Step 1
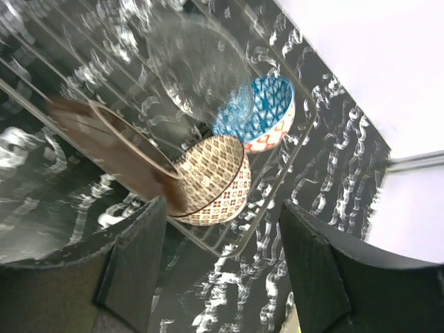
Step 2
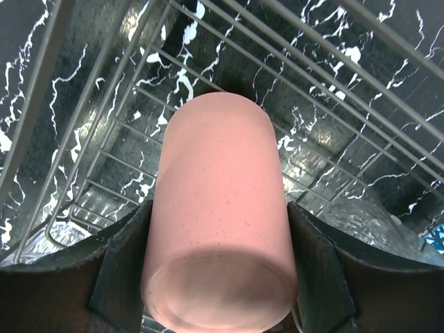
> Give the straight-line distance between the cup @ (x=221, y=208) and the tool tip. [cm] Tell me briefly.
My estimate: 4.9 cm.
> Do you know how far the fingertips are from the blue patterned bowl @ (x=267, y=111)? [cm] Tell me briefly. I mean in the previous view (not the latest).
Around 25.7 cm, I'd say.
